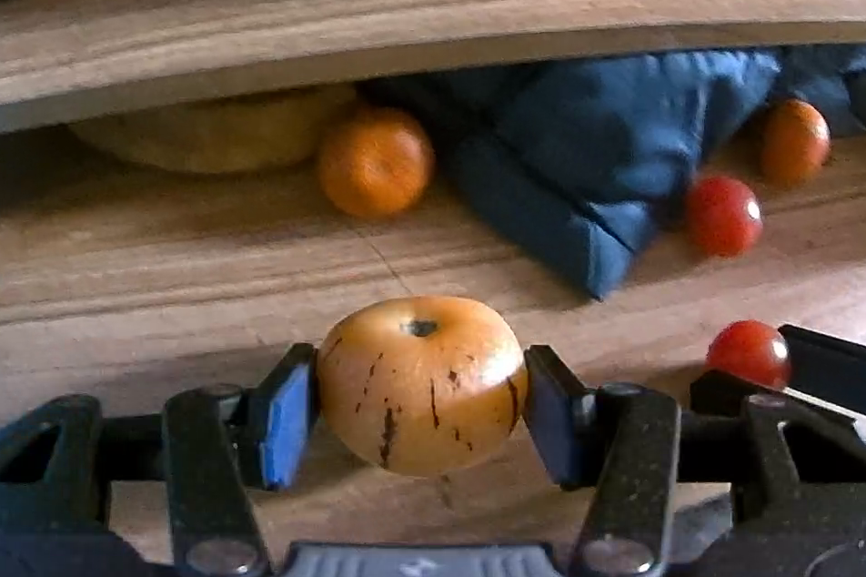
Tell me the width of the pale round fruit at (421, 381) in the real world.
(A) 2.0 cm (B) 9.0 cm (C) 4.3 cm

(C)

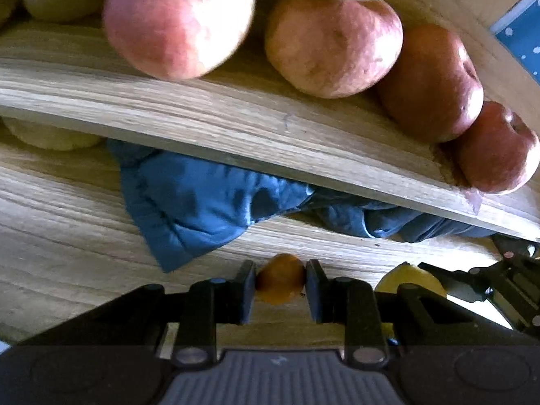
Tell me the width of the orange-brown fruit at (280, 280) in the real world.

2.8 cm.

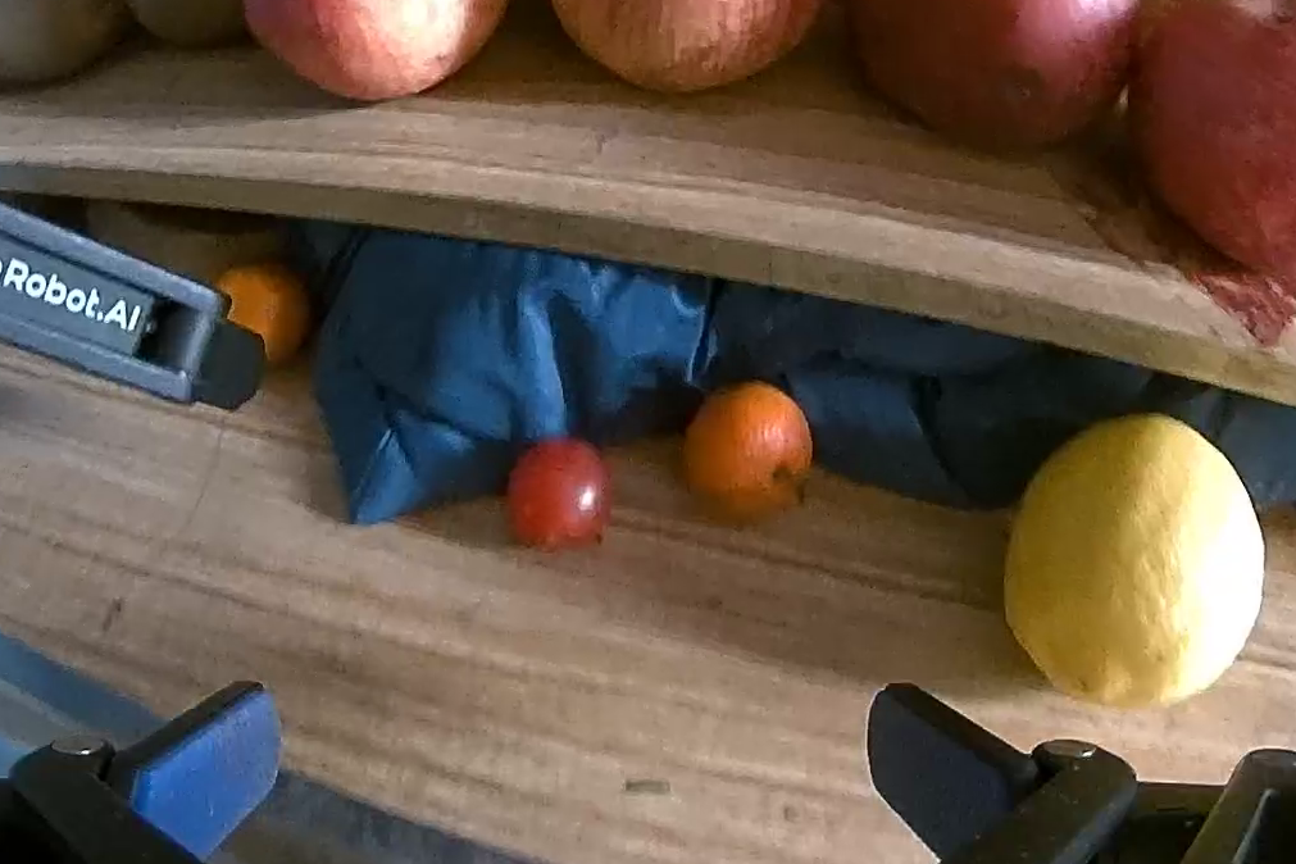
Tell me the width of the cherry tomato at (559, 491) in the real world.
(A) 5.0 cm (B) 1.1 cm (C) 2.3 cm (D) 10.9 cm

(C)

